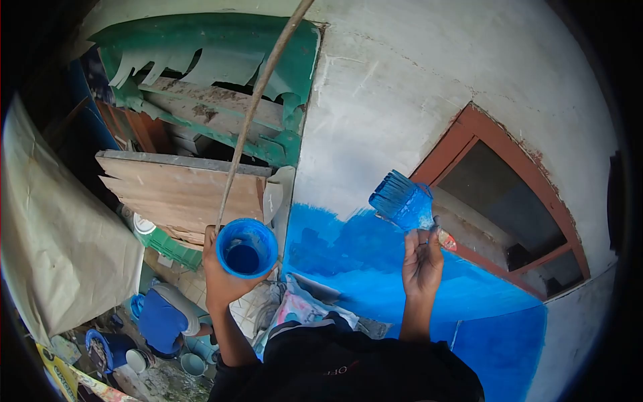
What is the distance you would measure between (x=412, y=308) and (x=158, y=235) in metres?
1.855

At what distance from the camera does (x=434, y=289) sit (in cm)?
27.8

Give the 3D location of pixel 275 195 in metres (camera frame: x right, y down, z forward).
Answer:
(-0.092, -0.021, 0.539)

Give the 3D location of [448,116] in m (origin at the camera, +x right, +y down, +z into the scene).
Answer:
(0.218, -0.136, 0.248)

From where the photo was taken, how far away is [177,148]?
40.51 inches

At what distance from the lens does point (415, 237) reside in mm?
306

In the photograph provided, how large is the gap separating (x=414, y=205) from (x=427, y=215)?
0.032 m

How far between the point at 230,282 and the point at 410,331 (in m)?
0.346

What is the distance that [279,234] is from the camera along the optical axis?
96.6 centimetres

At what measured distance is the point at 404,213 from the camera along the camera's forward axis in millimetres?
275

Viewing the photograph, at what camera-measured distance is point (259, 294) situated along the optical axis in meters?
2.209

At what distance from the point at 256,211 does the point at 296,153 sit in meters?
0.311

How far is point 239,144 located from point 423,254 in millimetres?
333

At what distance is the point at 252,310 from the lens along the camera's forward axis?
2.105 m

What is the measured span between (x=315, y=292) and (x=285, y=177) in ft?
5.248

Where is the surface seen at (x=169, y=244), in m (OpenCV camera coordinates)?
(-1.343, 0.399, 1.608)

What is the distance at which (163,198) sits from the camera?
690 millimetres

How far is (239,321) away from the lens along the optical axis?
1.971 metres
